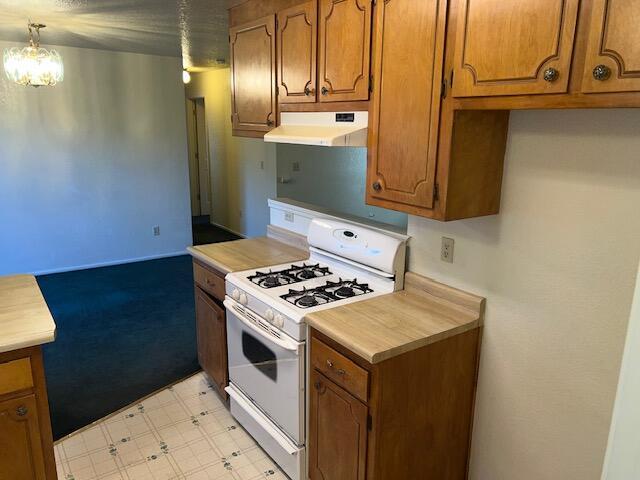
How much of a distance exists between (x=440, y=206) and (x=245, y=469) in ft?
5.59

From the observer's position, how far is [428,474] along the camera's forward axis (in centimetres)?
201

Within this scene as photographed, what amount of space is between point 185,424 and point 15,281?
1.23 m

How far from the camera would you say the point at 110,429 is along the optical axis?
2734 mm

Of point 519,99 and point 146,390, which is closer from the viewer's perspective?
point 519,99

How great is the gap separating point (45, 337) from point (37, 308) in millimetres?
296

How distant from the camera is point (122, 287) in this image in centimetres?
497

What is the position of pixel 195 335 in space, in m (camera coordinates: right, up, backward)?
(-1.03, -0.79, -3.88)

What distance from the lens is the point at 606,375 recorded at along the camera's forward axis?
1.63 metres

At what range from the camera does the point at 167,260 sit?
595 centimetres

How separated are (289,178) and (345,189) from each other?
1071 millimetres

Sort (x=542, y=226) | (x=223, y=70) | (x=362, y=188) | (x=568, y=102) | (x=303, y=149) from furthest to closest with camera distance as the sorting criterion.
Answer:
(x=223, y=70)
(x=303, y=149)
(x=362, y=188)
(x=542, y=226)
(x=568, y=102)

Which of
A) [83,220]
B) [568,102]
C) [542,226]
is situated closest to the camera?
[568,102]

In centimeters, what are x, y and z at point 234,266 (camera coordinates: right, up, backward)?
(-49, -15, -270)

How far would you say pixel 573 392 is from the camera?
5.69ft

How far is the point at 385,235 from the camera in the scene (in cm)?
233

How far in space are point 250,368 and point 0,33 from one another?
400cm

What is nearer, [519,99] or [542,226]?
[519,99]

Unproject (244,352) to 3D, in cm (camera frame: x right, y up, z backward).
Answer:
(-41, -61, -253)

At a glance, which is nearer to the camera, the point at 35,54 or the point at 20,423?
the point at 20,423

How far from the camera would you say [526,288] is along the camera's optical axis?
1838 millimetres

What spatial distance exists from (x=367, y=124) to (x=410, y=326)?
893mm

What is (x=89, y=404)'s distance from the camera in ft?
9.67
